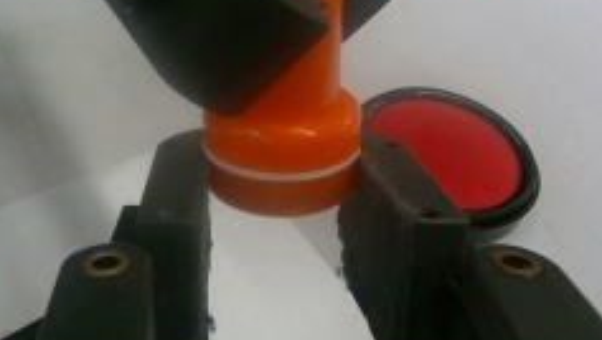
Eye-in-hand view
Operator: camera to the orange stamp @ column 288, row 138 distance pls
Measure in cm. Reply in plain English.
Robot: About 7.4 centimetres.
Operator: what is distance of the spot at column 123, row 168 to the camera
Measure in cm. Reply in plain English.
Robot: That's 19.4 centimetres.
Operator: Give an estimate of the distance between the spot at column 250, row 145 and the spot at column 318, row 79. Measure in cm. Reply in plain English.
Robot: approx 1.3 centimetres
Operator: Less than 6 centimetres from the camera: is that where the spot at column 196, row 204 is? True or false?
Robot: False.
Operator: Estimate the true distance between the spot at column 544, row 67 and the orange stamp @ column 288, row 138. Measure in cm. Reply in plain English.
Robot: Roughly 23.8 centimetres in a straight line.
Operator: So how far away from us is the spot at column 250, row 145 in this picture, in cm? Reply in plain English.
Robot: Approximately 7.4 centimetres.
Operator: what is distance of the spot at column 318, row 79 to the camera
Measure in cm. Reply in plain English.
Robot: Roughly 7.4 centimetres.
